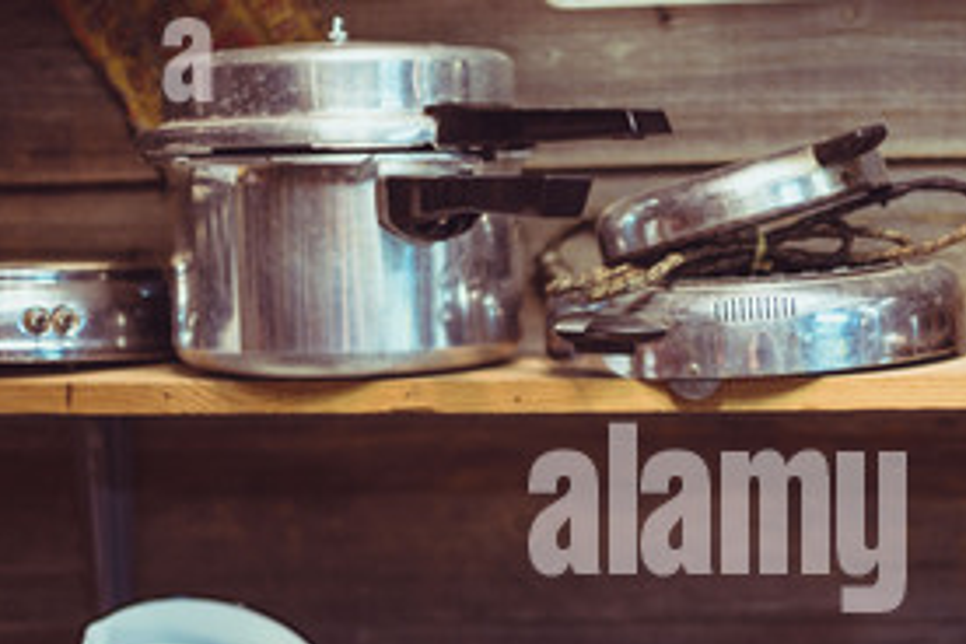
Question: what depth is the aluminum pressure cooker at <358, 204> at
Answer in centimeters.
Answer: Approx. 170.8 centimeters

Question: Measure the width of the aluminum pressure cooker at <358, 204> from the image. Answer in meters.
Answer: Approx. 0.200 meters

